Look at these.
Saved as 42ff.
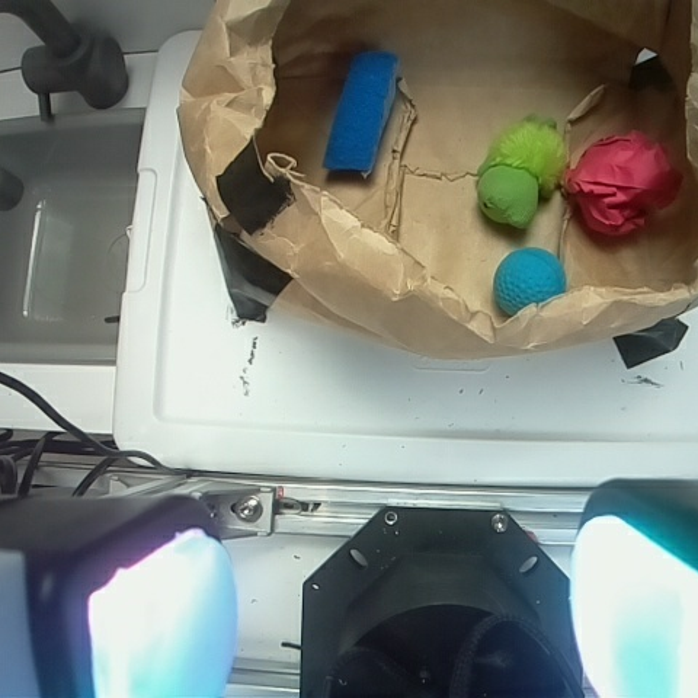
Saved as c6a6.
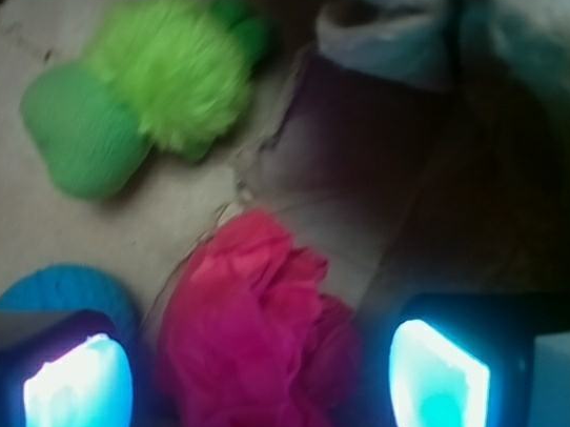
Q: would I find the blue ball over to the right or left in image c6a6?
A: left
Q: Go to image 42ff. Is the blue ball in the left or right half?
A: right
